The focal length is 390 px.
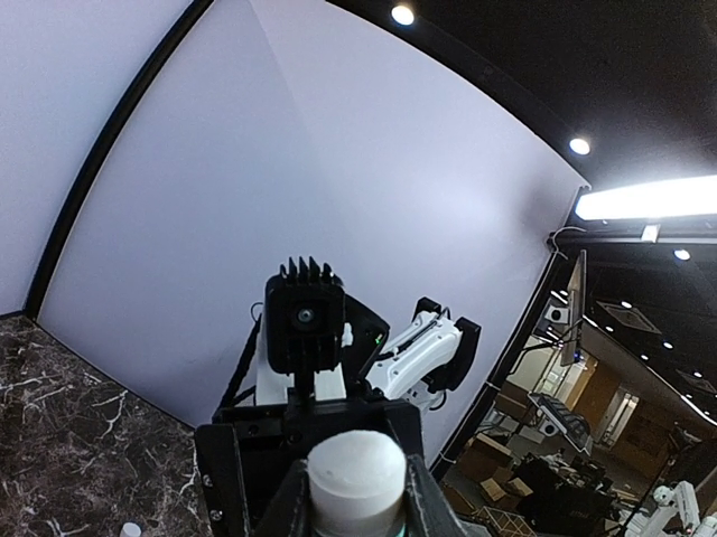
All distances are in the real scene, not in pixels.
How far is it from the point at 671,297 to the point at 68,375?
5064 mm

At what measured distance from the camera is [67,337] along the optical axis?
71.0cm

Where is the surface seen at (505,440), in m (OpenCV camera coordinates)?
(1.672, 1.814, 3.605)

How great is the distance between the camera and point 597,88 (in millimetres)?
1823

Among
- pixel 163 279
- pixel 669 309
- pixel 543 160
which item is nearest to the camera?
pixel 163 279

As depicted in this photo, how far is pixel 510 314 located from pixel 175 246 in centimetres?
73.8

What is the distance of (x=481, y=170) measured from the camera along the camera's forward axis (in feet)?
2.585

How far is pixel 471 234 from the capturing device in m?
0.794

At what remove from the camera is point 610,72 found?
5.394 feet

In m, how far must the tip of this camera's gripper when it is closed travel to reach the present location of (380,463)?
0.025

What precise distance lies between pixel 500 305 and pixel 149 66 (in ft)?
3.091

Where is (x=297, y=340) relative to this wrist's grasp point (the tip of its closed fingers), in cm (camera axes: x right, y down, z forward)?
(-2.7, -2.1, 8.5)

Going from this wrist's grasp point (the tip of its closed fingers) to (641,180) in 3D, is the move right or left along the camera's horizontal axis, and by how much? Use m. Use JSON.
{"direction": "right", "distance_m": 0.518}

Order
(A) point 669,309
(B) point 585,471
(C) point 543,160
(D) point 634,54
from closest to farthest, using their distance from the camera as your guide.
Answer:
(C) point 543,160 < (D) point 634,54 < (B) point 585,471 < (A) point 669,309

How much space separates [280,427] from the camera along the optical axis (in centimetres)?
18.7

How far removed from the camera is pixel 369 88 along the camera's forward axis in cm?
75.2

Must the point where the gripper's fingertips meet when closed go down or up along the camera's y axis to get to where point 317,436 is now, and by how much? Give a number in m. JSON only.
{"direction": "down", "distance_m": 0.030}

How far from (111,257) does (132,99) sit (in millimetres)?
347

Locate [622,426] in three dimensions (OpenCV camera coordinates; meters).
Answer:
(4.206, 2.411, 4.548)

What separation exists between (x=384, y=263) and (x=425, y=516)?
0.719 metres

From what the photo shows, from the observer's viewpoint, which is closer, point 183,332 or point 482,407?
point 183,332

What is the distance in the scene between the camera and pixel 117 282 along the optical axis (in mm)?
719

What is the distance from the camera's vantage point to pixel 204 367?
748 mm

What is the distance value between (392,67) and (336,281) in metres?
0.737

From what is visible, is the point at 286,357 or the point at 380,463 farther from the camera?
the point at 286,357

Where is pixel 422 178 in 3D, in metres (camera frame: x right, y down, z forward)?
(0.153, -0.191, 0.776)

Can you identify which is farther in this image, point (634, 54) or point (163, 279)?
point (634, 54)
